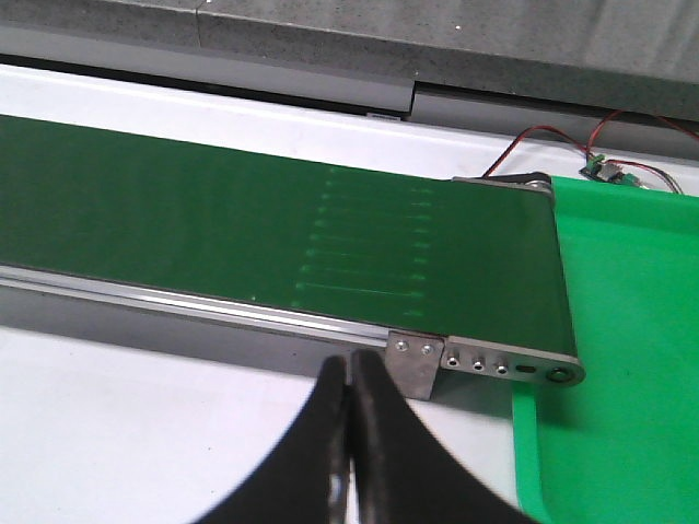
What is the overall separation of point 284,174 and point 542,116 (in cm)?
27.8

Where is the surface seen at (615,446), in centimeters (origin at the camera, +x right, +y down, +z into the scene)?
(16.7, 11.6, 34.1)

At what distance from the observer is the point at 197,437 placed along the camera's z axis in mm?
348

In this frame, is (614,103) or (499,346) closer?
(499,346)

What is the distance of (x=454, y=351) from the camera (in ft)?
1.04

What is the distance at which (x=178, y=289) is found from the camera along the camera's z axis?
1.104 ft

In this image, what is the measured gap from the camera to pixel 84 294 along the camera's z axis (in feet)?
1.13

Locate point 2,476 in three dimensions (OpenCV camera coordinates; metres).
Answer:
(-0.208, 0.128, 0.327)

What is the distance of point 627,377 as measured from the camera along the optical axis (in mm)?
373

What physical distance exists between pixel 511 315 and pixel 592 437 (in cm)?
9.8

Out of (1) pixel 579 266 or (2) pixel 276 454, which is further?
(1) pixel 579 266

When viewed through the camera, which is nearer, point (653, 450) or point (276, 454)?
point (276, 454)

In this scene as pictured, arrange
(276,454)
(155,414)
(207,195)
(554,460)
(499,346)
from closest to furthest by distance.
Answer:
(276,454)
(499,346)
(554,460)
(155,414)
(207,195)

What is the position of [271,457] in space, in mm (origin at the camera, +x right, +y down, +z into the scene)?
(-11, 28, 77)

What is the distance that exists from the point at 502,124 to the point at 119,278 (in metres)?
0.39

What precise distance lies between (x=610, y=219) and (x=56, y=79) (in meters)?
0.57

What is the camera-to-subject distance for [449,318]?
32.7 centimetres

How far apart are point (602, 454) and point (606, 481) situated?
17 millimetres

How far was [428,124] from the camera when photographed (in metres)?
0.55

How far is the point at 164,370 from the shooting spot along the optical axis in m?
0.38

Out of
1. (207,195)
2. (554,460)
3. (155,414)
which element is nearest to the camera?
(554,460)

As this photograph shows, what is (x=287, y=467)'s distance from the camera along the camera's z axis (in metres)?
0.07

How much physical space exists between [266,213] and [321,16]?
232 millimetres
